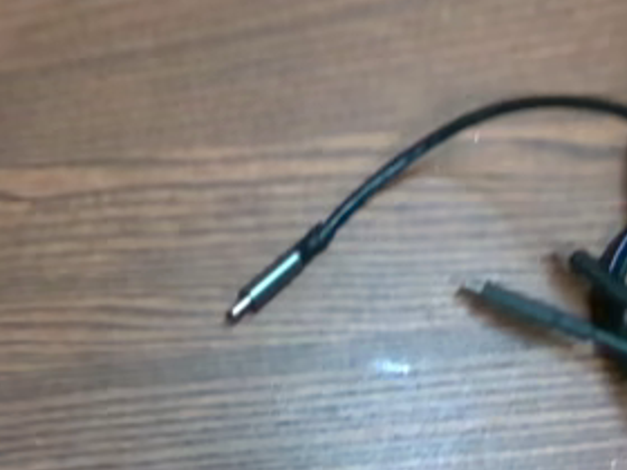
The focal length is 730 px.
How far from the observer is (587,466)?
219 millimetres

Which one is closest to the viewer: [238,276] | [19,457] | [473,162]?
[19,457]

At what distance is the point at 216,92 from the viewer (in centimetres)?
26.7

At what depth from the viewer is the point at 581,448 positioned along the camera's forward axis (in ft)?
0.72

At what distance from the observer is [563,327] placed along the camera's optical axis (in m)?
0.22

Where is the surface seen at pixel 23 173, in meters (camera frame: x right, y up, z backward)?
(-0.100, 0.021, -0.250)

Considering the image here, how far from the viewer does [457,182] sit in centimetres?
25.5

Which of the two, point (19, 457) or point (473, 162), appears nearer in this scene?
point (19, 457)

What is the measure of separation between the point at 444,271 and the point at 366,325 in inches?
1.27

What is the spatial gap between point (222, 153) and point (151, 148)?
0.03 m

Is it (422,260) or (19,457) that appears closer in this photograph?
(19,457)

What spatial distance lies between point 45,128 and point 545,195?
0.585ft

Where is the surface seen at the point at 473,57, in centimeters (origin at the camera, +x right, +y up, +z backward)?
(6.2, 6.9, -27.8)

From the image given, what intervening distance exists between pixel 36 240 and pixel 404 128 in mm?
132

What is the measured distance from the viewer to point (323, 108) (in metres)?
0.27

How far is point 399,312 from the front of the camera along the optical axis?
0.23 metres

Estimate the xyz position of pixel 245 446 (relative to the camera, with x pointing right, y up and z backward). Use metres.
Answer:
(-0.020, -0.061, -0.218)

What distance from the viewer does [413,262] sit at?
242 millimetres

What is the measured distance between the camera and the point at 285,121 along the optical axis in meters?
0.26

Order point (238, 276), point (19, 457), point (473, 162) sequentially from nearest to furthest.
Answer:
point (19, 457), point (238, 276), point (473, 162)

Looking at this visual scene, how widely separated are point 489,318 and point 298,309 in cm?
6.1

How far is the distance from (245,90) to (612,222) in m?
0.14
